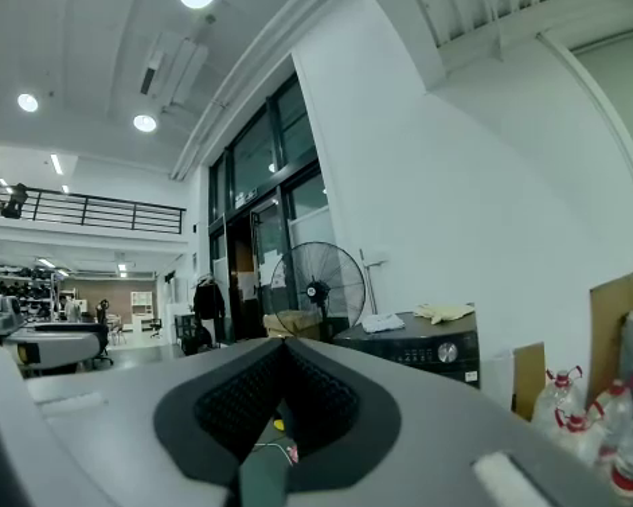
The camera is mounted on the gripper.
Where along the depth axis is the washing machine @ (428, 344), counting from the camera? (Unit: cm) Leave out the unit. 66.3
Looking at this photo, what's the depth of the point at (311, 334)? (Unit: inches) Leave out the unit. 75.0
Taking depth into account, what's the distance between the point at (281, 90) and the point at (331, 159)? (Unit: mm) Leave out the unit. 2360
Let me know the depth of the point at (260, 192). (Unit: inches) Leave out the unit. 118.2
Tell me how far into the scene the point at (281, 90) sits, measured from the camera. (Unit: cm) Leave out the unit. 295.9
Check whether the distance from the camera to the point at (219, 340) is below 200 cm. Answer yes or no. no
